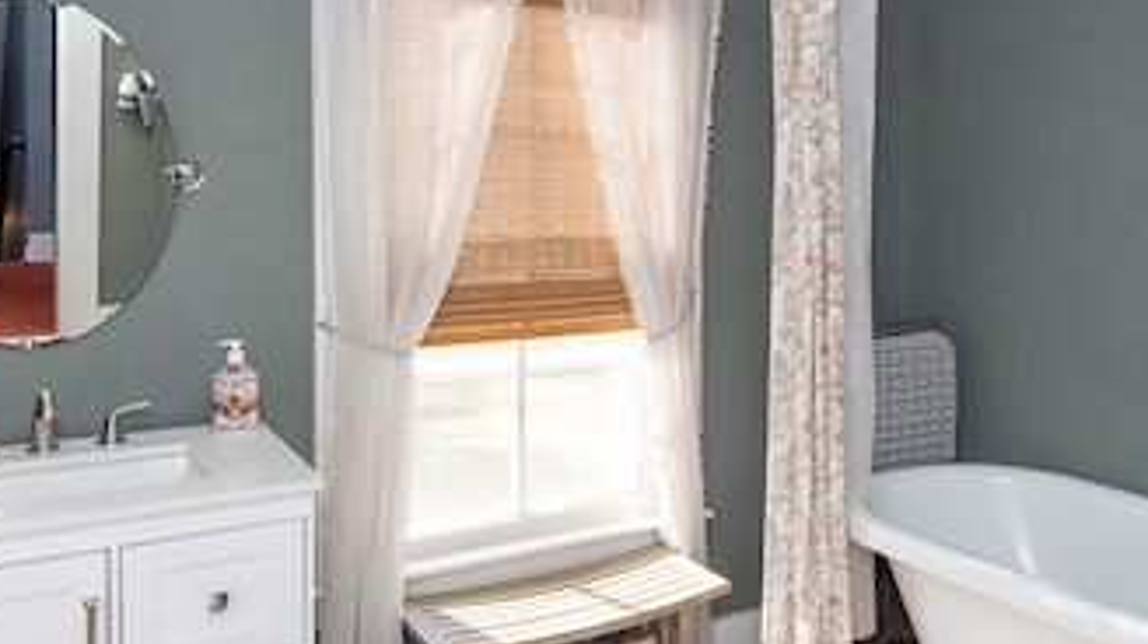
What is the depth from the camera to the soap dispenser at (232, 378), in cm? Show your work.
Edges: (235, 338), (235, 429)
Real size across the line of sight ≈ 19.4 cm
Size in the image = 429 - 338 = 91 px
Focal length ≈ 1290 px
Distance = focal length * real size / size in the image = 1290 * 19.4 / 91 = 275.0 cm
